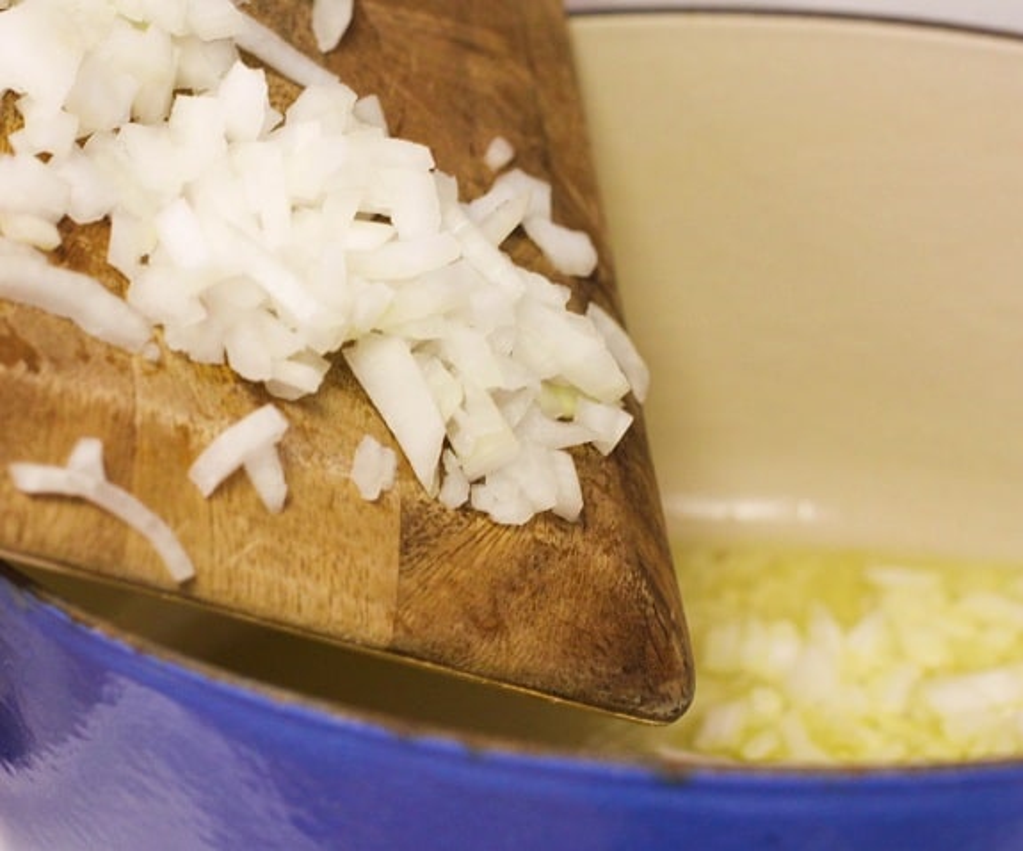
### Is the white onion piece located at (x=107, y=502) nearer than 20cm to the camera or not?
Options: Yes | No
No

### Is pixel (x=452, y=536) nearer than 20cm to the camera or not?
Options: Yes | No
No

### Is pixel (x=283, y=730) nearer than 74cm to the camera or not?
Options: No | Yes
Yes

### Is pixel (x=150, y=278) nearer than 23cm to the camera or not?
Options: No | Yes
No

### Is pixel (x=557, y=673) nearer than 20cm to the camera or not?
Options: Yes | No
No

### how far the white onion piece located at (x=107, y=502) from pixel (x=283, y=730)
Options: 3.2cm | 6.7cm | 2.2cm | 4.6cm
4.6cm

